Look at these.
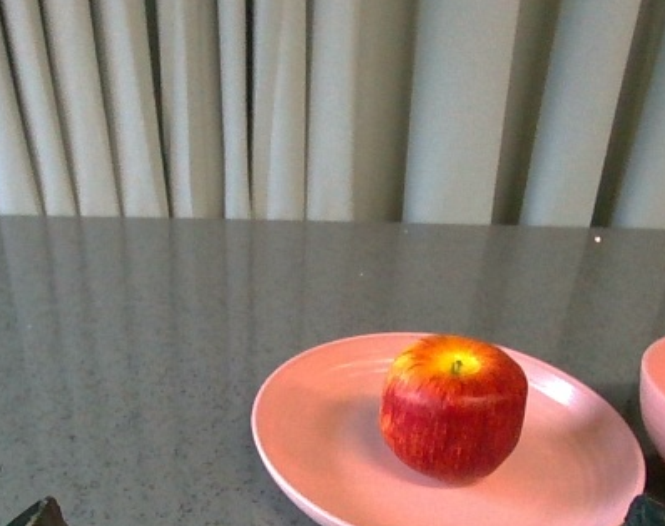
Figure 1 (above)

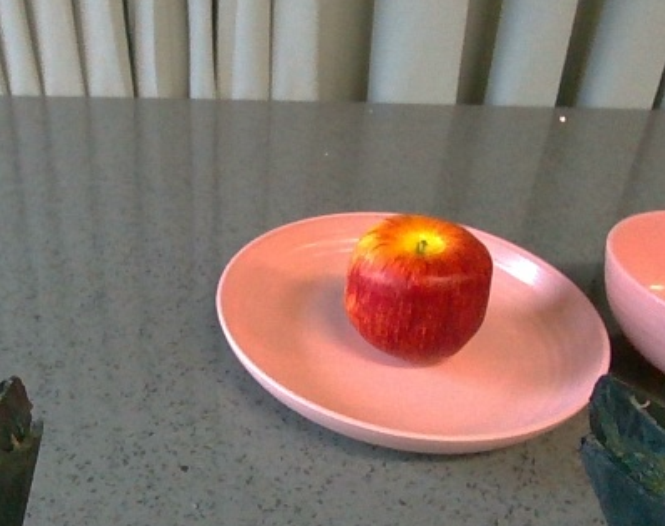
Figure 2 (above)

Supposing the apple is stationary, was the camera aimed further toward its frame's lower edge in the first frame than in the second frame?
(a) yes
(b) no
b
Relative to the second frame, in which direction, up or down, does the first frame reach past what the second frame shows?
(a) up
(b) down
a
